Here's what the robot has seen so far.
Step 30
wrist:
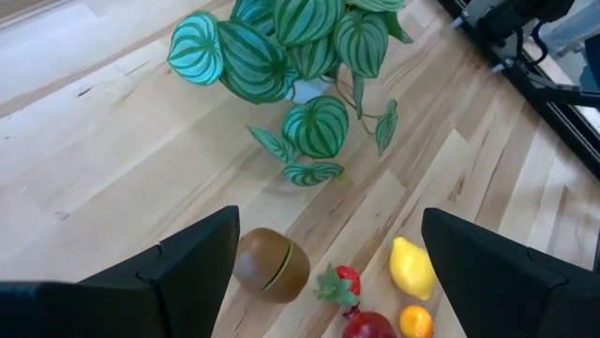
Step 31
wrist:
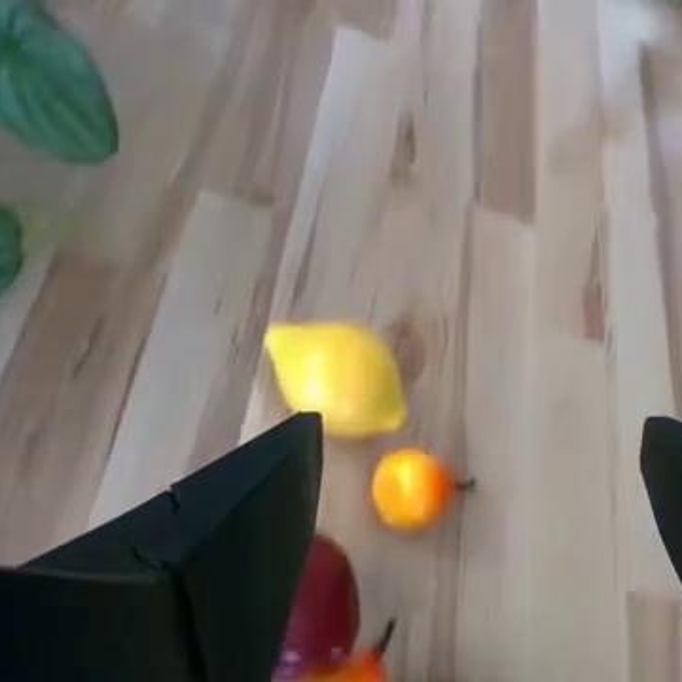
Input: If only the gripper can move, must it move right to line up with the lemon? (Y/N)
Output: N
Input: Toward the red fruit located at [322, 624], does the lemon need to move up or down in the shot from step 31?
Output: down
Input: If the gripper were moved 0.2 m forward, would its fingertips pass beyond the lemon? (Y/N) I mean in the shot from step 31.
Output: Y
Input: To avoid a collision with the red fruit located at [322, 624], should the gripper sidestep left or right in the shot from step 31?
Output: right
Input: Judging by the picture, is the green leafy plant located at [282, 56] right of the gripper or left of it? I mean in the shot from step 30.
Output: left
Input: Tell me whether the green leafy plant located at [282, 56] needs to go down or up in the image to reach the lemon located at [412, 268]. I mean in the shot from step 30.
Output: down
